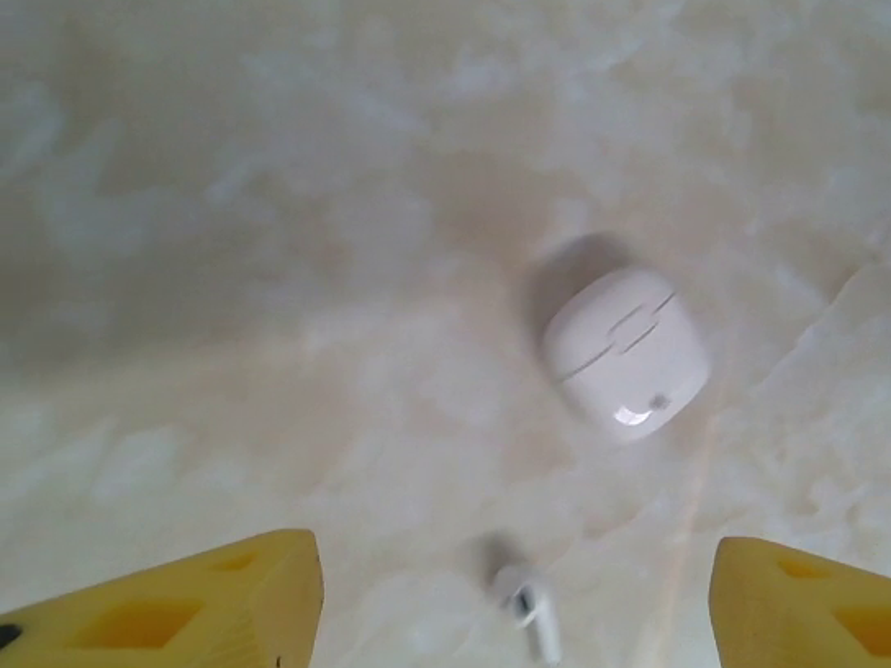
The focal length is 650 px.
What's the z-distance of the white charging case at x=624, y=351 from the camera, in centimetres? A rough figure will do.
18
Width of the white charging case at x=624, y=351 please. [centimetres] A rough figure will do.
4
